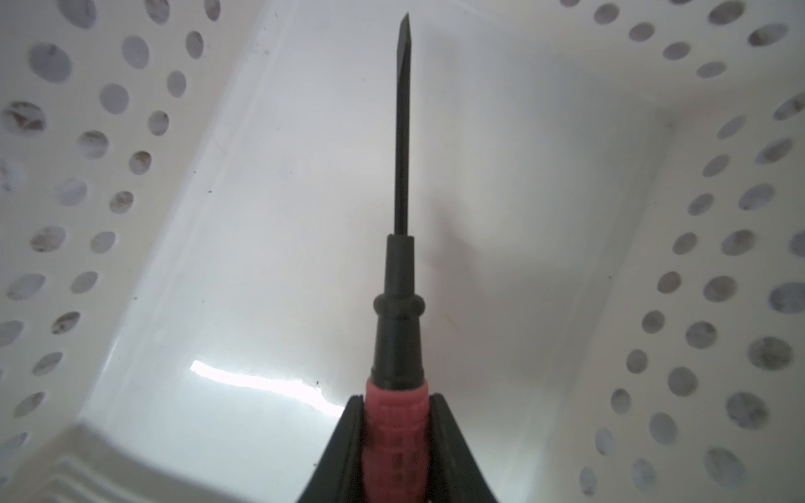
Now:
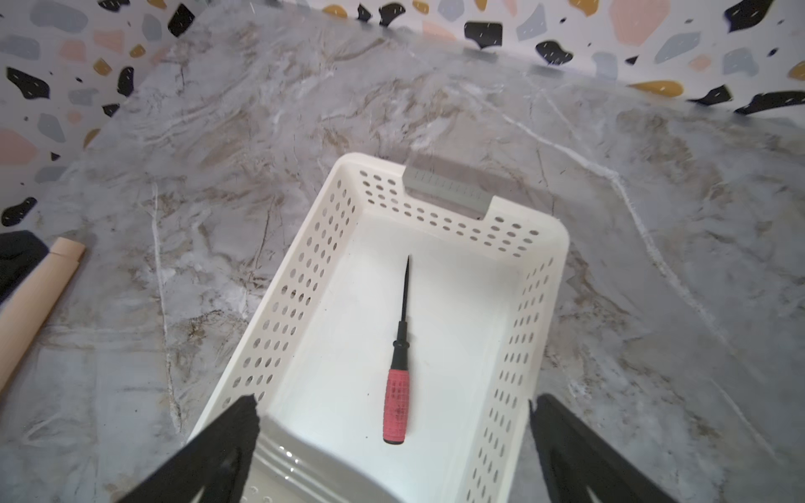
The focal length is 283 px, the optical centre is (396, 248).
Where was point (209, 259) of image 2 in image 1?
out of view
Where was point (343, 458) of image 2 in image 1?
out of view
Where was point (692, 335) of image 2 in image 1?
out of view
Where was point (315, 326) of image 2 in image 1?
[186, 230]
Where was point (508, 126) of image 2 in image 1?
out of view
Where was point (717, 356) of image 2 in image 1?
out of view
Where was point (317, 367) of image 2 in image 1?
[196, 324]
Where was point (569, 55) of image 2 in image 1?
out of view
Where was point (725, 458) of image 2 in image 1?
out of view
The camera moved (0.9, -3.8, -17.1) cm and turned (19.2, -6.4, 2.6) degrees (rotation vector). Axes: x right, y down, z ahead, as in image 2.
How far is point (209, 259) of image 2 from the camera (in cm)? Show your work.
Match in image 1: out of view, so can't triangulate
Estimated depth ≈ 33.8 cm
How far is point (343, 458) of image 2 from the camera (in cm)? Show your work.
Match in image 1: out of view, so can't triangulate
Estimated depth ≈ 25.6 cm
